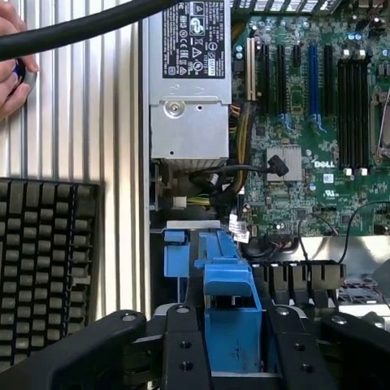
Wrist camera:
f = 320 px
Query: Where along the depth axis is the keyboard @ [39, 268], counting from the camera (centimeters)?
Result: 39.3
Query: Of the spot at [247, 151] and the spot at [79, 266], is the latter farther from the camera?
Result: Yes.
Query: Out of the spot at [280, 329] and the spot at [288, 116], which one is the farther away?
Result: spot at [288, 116]
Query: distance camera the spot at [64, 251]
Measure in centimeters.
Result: 38.7
